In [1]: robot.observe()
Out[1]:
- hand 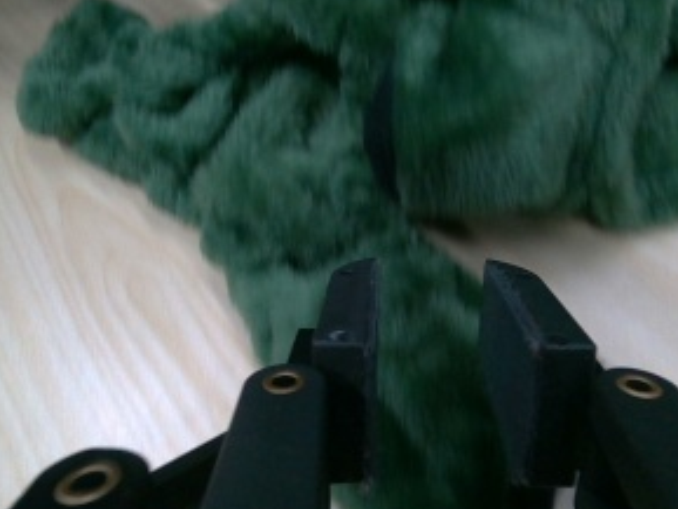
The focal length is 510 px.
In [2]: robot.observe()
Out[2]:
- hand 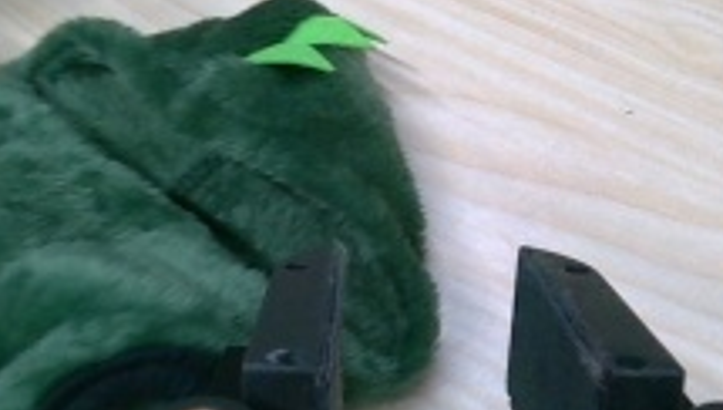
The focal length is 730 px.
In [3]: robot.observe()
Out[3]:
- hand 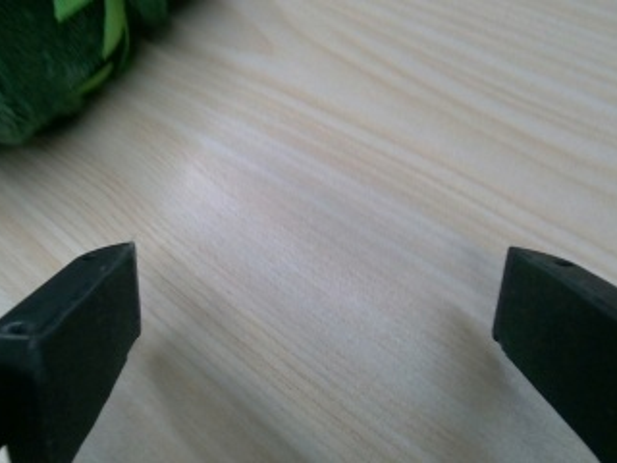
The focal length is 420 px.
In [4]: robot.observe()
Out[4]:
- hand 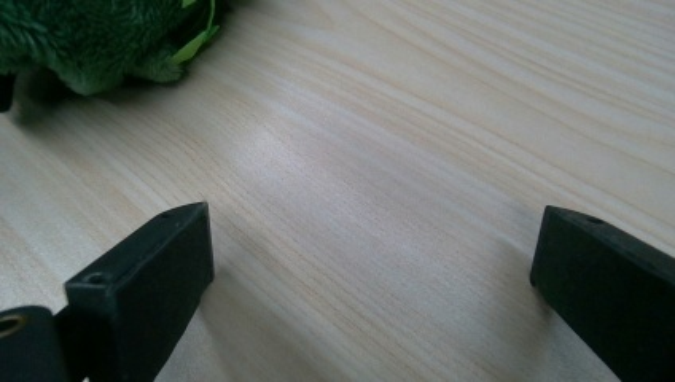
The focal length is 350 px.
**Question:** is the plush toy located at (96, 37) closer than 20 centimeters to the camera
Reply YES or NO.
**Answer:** YES

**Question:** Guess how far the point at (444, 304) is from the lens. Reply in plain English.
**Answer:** Approximately 9.5 centimeters.

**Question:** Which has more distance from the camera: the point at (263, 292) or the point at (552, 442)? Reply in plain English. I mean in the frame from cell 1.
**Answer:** The point at (263, 292) is deeper.

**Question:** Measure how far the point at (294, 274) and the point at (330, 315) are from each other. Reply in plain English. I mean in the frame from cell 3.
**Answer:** My estimate is 1.5 centimeters.

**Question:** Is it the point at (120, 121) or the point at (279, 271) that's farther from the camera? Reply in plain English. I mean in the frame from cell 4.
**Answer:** That would be the point at (120, 121).

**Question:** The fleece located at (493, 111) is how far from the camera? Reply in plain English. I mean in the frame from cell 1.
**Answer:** Maybe 12.9 centimeters.

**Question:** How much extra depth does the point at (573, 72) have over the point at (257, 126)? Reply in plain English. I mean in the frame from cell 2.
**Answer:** About 4.4 centimeters further away.

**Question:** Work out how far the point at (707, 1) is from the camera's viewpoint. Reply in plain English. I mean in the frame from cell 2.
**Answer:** The point at (707, 1) sits about 23.1 centimeters away.

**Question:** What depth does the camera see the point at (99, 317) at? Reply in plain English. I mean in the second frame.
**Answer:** That's 13.3 centimeters.

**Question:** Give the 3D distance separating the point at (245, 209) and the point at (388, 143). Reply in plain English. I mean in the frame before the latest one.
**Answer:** The distance is about 5.1 centimeters.

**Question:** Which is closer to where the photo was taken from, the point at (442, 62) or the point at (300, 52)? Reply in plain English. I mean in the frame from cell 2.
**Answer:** The point at (300, 52) sits closer.

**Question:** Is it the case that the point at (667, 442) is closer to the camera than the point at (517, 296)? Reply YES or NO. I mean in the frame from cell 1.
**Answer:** YES

